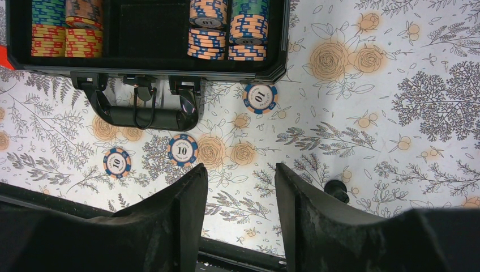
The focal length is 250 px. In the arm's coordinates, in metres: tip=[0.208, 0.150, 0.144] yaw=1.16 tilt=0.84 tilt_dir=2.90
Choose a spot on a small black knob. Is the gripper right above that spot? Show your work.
Small black knob: pixel (335, 188)
Where the gripper would land: (265, 148)
Error right in the picture ~ 0.077 m
Error up in the picture ~ -0.042 m
Picture right, in the arm's axes = (cos(yaw), sin(yaw)) = (cos(1.16), sin(1.16)) = (0.399, 0.917)
Picture up, in the arm's axes = (-sin(yaw), cos(yaw)) = (-0.917, 0.399)
Move = error right * picture right + error up * picture up = 0.077 * (0.399, 0.917) + (-0.042) * (-0.917, 0.399) = (0.069, 0.054) m
Target = tip + move = (0.208, 0.150) + (0.069, 0.054) = (0.277, 0.204) m
Length of the move = sqrt(0.069**2 + 0.054**2) = 0.088 m
Lined up (within 0.02 m)? 0.088 >= 0.02, so no
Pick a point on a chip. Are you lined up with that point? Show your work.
Chip: pixel (117, 160)
Where the gripper would land: (265, 148)
Error right in the picture ~ -0.194 m
Error up in the picture ~ -0.018 m
Picture right, in the arm's axes = (cos(yaw), sin(yaw)) = (cos(1.16), sin(1.16)) = (0.399, 0.917)
Picture up, in the arm's axes = (-sin(yaw), cos(yaw)) = (-0.917, 0.399)
Move = error right * picture right + error up * picture up = -0.194 * (0.399, 0.917) + (-0.018) * (-0.917, 0.399) = (-0.061, -0.185) m
Target = tip + move = (0.208, 0.150) + (-0.061, -0.185) = (0.147, -0.035) m
Length of the move = sqrt((-0.061)**2 + (-0.185)**2) = 0.195 m
Lined up (within 0.02 m)? 0.195 >= 0.02, so no
